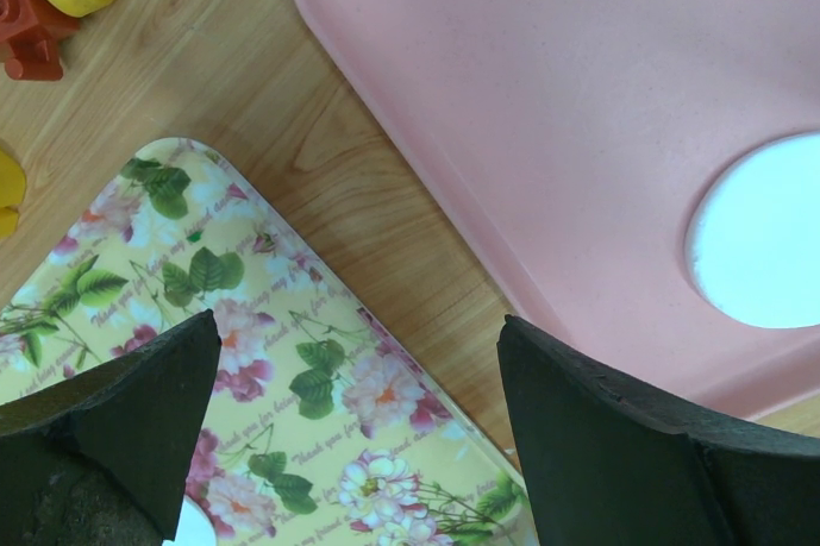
Splitting the image down the middle, would the left piece hold more or less of the pink tray at (569,94) than the right piece?
A: less B: more
A
Sorting the image centre and the pink tray at (569,94) by x descending, which comes first, the centre or the object?
A: the object B: the centre
A
